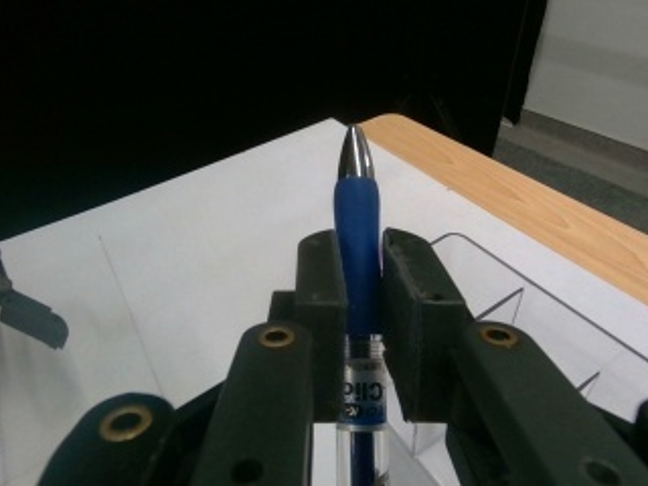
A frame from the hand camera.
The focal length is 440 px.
Give me the range from the camera to the spot at (260, 197). (in inches) 17 inches
Can you tell me whether the spot at (296, 345) or the blue pen at (355, 227) is closer to the camera? the spot at (296, 345)
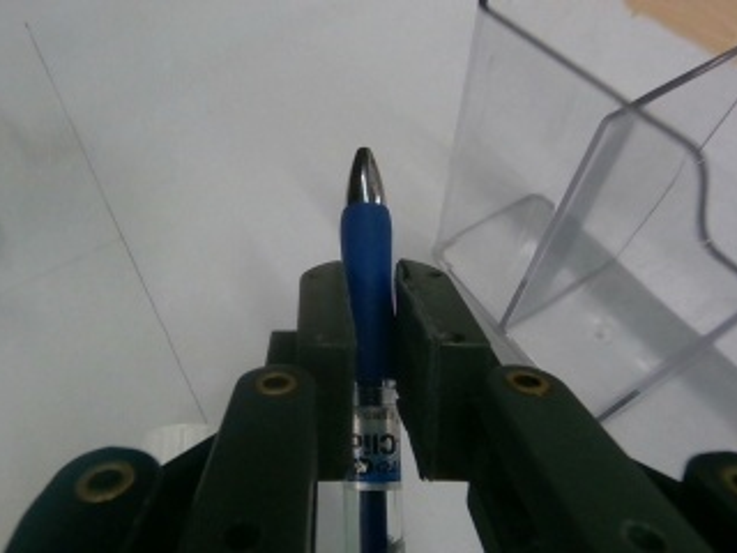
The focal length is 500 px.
Give me the range from the camera to the pen at (365, 247). (in inches) 4 inches
Can you tell me whether the spot at (254, 97) or the spot at (21, 220) is closer to the camera? the spot at (21, 220)
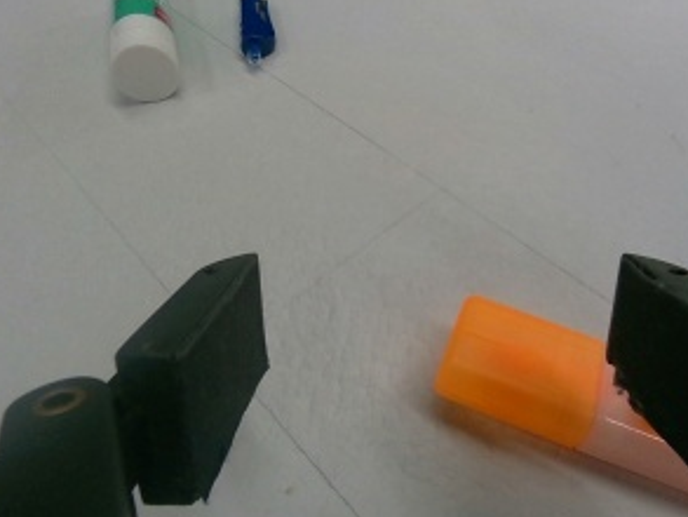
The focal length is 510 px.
Give me the range from the camera to the orange marker at (534, 374). (in inches) 5 inches
Can you tell me whether the spot at (646, 217) or the spot at (73, 83) is closer to the camera? the spot at (646, 217)
